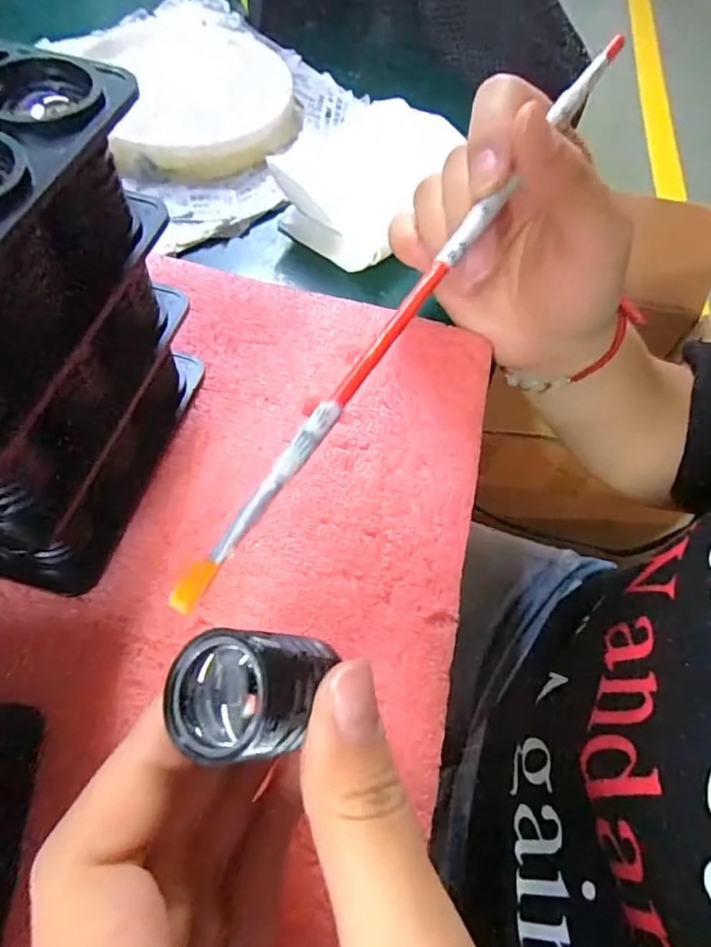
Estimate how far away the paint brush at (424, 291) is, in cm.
16.6
